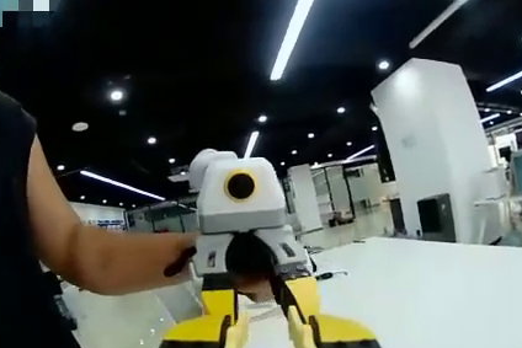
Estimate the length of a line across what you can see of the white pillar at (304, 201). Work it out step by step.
Physical span ≈ 150.9 cm
Endpoints: (298, 167), (311, 231)
Span in pixels = sqrt((311 - 298)^2 + (231 - 167)^2) = 65 px
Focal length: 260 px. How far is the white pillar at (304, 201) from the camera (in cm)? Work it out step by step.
Depth = focal length * physical span / span in pixels = 260 * 150.9 / 65 = 603.6 cm
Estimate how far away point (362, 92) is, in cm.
357.9
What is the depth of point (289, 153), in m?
5.526
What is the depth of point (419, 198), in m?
2.910
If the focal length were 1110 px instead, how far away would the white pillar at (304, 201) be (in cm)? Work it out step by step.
Depth = focal length * physical span / span in pixels = 1110 * 150.9 / 65 = 2576.9 cm
